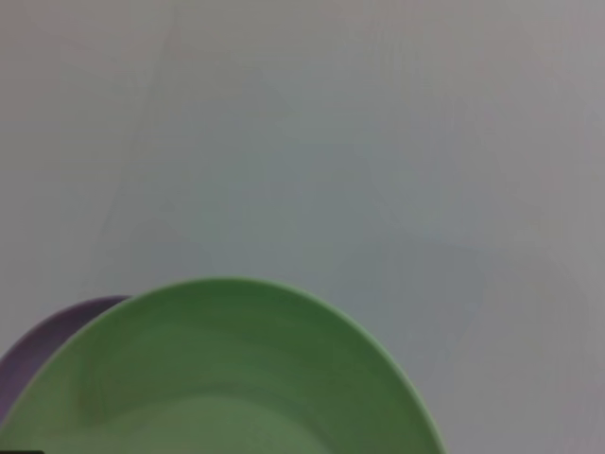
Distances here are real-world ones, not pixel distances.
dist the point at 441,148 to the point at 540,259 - 14 cm
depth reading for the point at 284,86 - 61 cm
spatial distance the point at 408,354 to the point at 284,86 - 30 cm
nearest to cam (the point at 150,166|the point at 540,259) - the point at 540,259
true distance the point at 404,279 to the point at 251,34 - 31 cm
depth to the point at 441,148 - 57 cm
